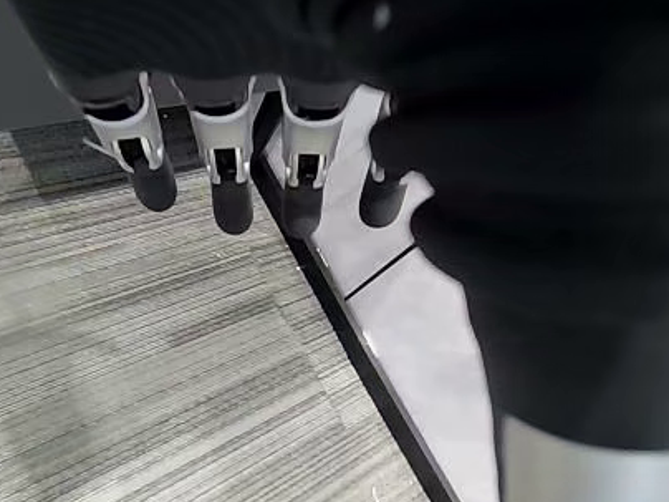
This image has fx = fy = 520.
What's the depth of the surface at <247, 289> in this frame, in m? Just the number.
0.728
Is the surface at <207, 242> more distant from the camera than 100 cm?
No.
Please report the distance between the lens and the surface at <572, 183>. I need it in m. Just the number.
0.060
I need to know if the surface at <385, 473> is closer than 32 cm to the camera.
No.
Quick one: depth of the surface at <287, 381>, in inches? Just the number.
27.1
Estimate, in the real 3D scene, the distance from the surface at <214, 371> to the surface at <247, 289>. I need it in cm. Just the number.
13.3
